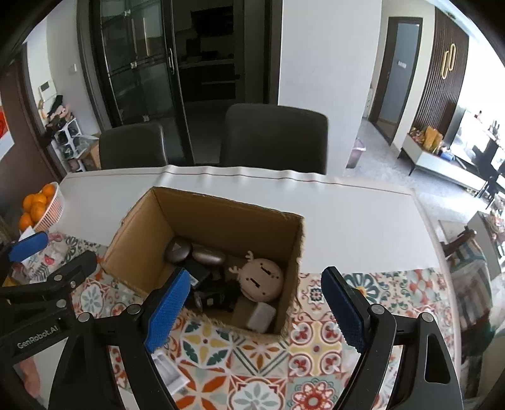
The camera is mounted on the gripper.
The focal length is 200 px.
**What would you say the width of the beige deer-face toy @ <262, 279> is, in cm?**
7.3

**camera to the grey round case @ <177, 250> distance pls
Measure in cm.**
33.5

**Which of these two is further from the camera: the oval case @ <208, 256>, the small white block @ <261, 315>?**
oval case

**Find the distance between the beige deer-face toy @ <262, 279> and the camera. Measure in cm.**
29.2

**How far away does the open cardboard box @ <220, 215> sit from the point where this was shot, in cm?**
27.3

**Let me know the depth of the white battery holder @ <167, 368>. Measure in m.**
0.224

